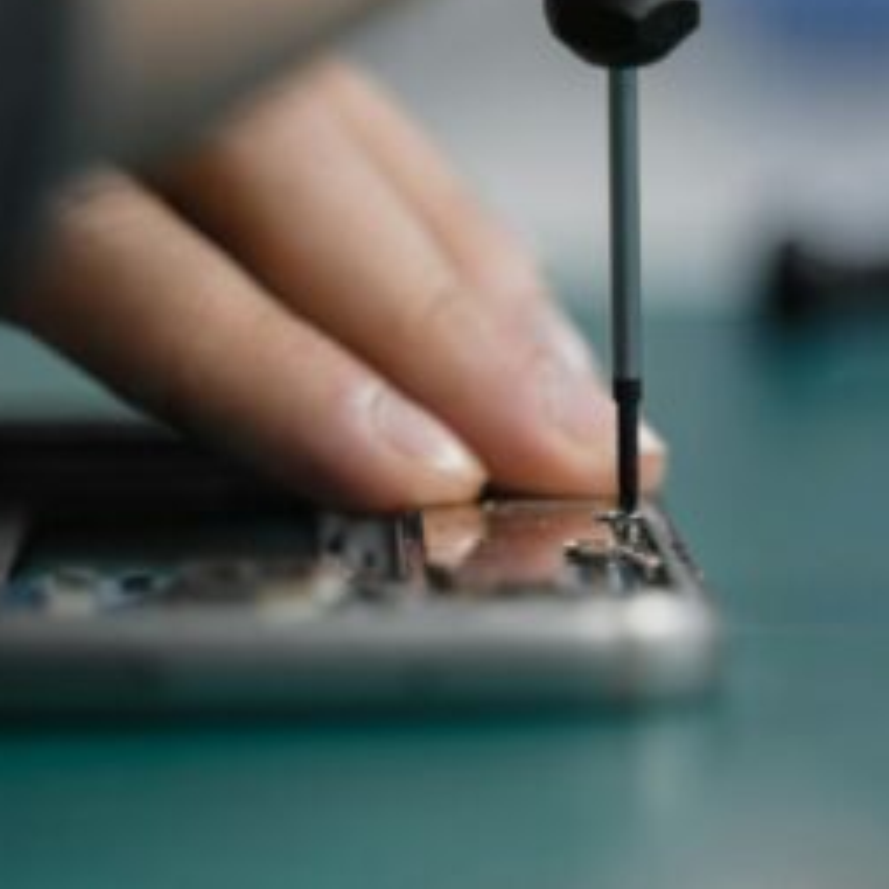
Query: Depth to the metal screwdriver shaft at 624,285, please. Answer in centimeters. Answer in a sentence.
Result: In this image, the depth of the metal screwdriver shaft at 624,285 is roughly 36.6 cm.
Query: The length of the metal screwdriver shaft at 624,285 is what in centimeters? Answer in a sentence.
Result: The real-world length of the metal screwdriver shaft at 624,285 comes to approximately 3.7 cm.
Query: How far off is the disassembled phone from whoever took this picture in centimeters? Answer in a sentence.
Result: The disassembled phone sits 34.0 cm from the camera.
